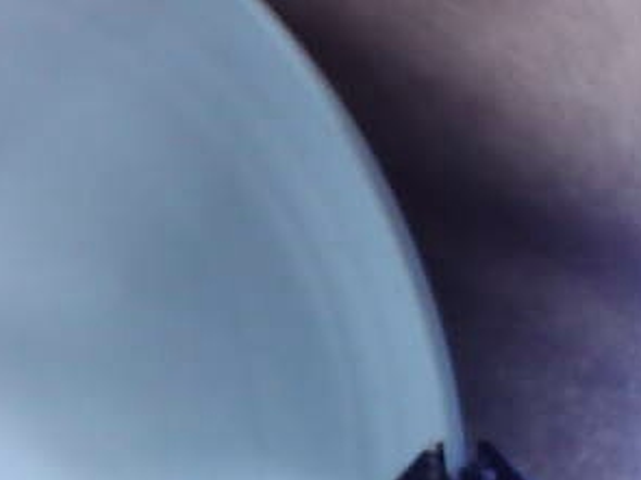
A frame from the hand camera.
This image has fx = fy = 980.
- the surface at column 483, row 346 camera range: 7 inches
- camera-to-surface at column 557, row 235 distance: 6 inches
- the surface at column 229, row 98 depth estimate: 6 inches
- the surface at column 453, row 64 z-depth: 6 inches
- the surface at column 96, row 137 depth: 7 inches
- the surface at column 283, row 409 depth from viewpoint: 7 inches
- the surface at column 476, row 7 range from camera: 6 inches
